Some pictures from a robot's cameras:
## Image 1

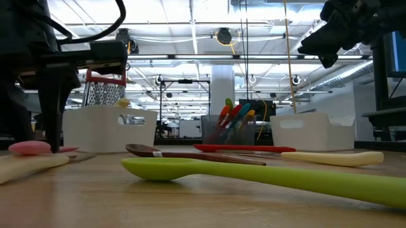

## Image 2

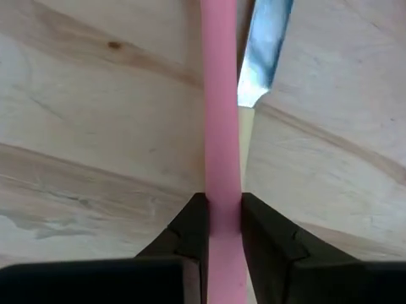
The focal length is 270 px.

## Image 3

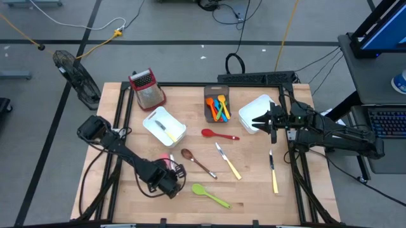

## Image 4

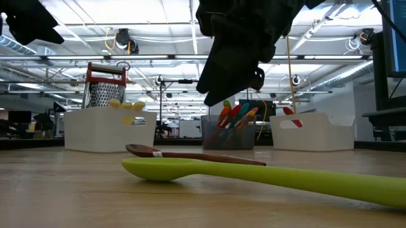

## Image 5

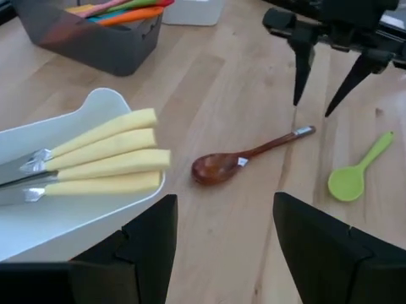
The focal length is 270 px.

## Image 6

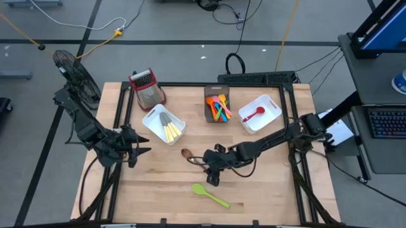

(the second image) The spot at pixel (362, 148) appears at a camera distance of 13.2 cm.
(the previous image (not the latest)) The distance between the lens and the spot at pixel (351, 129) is 44.2 cm.
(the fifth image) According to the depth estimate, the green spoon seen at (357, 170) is 37.5 cm from the camera.
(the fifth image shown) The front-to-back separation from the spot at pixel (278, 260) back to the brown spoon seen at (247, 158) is 6.6 cm.
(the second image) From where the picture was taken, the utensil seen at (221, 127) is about 9.5 cm away.
